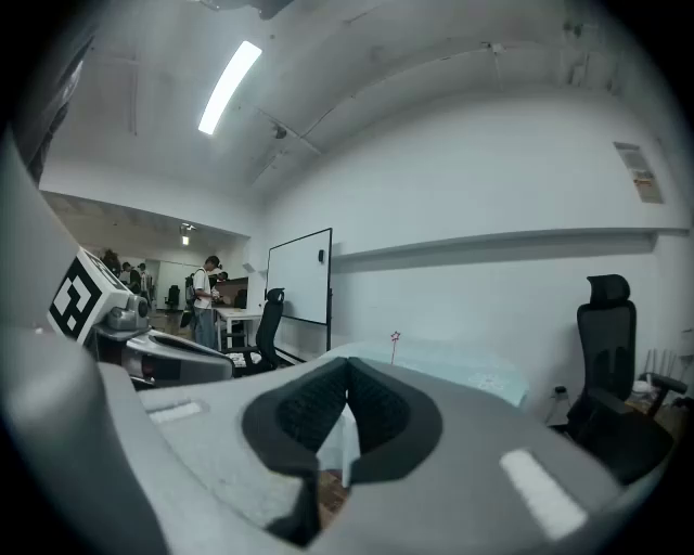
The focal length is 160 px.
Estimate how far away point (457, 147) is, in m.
0.993
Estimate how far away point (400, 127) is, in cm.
132.6
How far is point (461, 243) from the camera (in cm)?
107.8
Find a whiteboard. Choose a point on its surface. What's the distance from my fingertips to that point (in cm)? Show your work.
Where the fingertips would meet: pixel (338, 354), depth ≈ 10.7 cm
Whiteboard: pixel (295, 269), depth ≈ 176.3 cm
Forward = object depth - fingertip depth = 176.3 - 10.7 = 165.6 cm
Right of the fingertips ≈ -57.9 cm
Down from the fingertips ≈ -13.9 cm
Straight-line distance = √(forward² + right² + down²) = √(165.6² + (-57.9)² + (-13.9)²) = 176.0 cm
